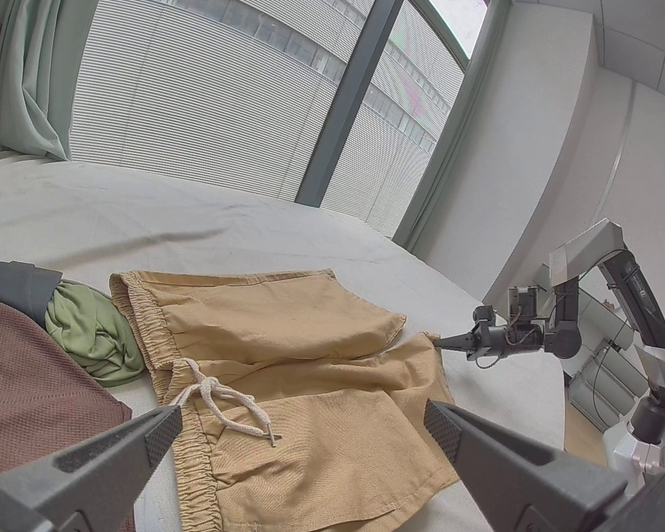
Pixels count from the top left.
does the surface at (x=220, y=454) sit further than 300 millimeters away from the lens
No.
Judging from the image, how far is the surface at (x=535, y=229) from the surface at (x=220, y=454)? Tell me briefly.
Estimated: 2578 millimeters.
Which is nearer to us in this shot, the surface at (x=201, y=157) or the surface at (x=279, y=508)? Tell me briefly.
The surface at (x=279, y=508), it seems.
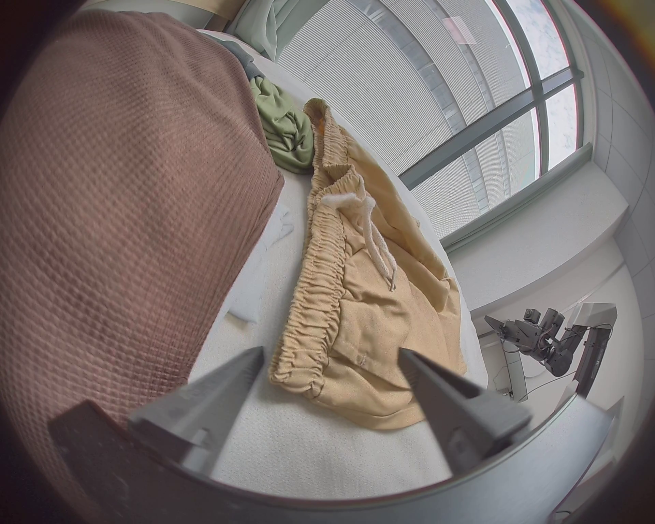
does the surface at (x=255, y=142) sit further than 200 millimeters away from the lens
No.
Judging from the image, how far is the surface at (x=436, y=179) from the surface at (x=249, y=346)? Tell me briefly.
Estimated: 1705 millimeters.
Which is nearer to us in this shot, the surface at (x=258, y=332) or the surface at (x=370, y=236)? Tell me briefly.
The surface at (x=258, y=332), it seems.
